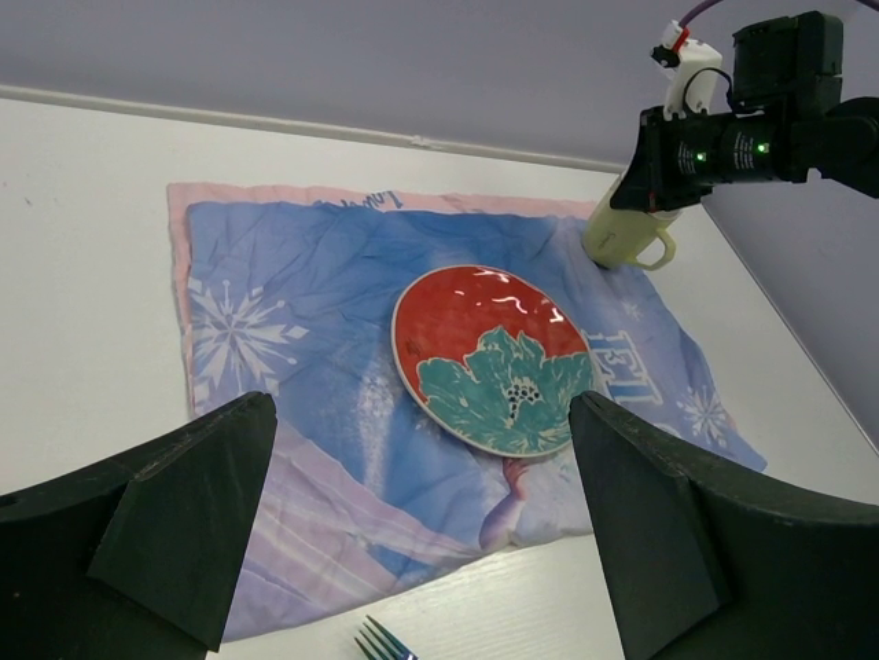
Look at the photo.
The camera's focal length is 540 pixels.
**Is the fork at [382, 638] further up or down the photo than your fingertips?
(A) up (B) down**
B

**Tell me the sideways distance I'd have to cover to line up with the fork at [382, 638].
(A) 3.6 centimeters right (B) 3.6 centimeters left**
B

